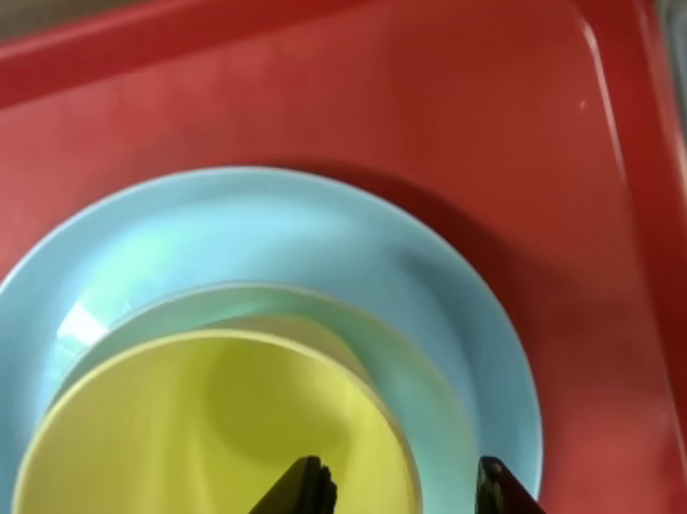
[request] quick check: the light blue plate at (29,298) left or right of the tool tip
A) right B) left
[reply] B
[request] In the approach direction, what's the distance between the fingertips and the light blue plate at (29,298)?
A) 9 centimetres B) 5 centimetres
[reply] A
